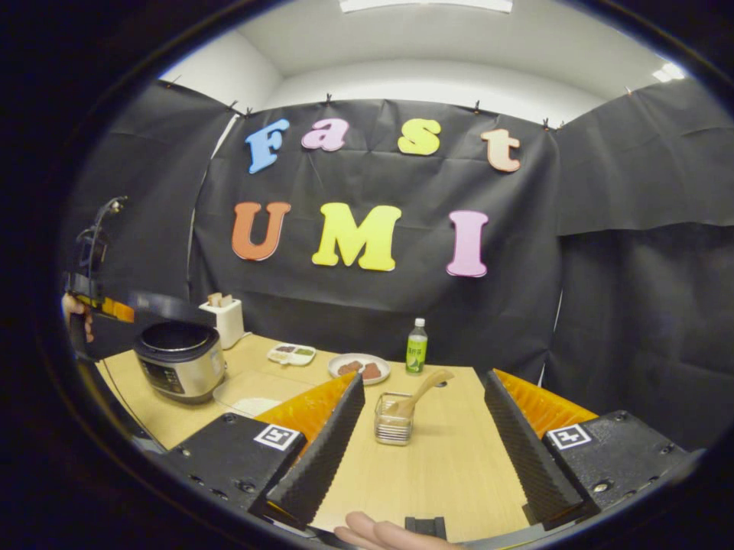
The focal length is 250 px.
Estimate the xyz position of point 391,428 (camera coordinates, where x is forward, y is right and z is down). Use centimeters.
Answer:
(38.7, 2.9, 33.4)

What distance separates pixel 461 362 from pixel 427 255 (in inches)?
21.22

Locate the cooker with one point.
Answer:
[180, 366]

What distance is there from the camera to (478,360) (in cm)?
90.9

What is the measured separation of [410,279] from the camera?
983 millimetres

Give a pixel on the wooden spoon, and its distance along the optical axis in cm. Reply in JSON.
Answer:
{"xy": [423, 389], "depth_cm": 42.0}

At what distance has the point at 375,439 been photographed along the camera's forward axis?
1.311ft

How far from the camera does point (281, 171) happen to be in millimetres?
1057

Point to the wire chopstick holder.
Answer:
(393,419)

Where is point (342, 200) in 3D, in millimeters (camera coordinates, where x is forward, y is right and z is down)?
(1042, -120, -370)

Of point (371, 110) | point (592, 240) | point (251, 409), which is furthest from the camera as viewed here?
point (371, 110)

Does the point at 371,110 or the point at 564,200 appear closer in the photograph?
the point at 564,200

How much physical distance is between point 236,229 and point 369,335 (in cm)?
85.3

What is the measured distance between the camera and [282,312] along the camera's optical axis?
105.8 centimetres

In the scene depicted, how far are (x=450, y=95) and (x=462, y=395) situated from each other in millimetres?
1658

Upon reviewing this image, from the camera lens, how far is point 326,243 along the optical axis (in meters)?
1.04

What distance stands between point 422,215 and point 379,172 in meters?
0.30

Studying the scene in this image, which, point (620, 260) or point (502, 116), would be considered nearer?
point (620, 260)

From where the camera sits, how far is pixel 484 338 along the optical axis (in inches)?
35.58

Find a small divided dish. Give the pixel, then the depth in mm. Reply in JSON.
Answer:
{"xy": [292, 354], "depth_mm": 820}

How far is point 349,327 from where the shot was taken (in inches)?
40.42
